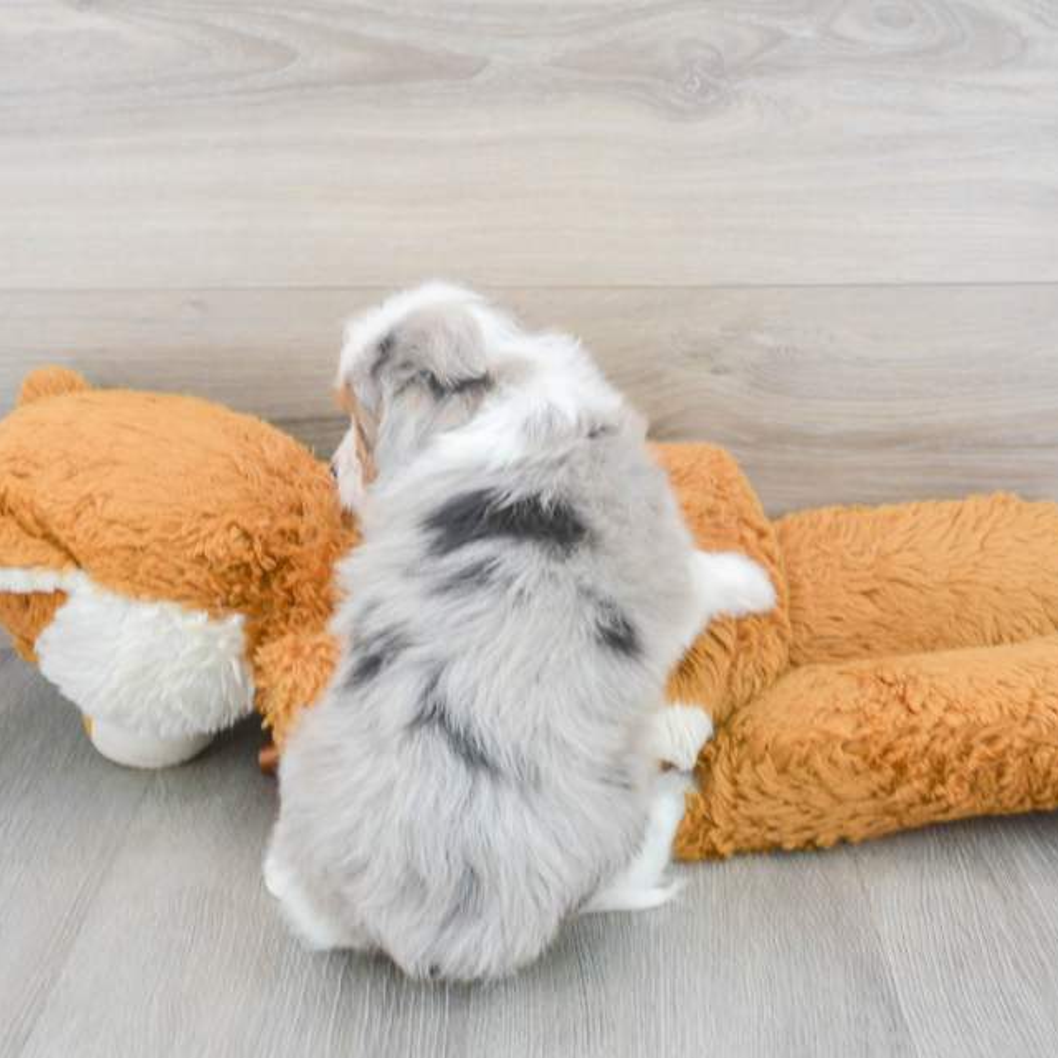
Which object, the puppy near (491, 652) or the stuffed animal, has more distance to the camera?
stuffed animal
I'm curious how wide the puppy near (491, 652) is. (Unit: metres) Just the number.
0.157
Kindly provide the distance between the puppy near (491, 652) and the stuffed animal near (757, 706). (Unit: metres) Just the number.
0.145
